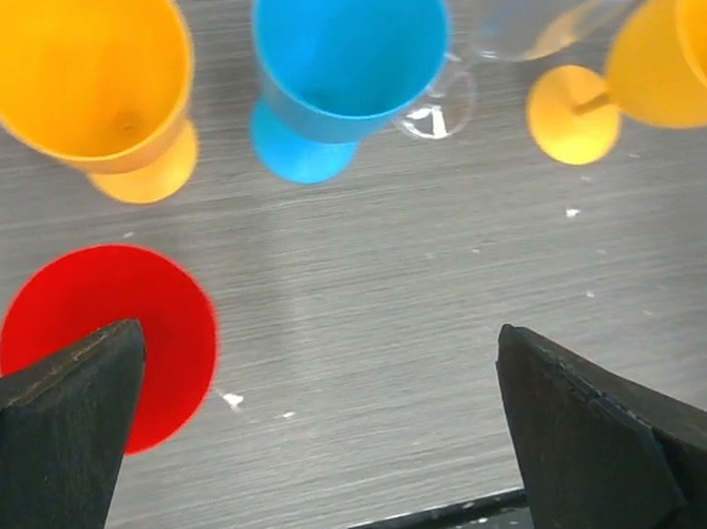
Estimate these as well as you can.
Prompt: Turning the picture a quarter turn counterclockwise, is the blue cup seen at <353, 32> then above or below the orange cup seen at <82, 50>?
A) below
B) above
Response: B) above

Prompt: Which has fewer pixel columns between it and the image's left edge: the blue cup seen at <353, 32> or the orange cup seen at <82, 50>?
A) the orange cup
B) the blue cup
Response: A) the orange cup

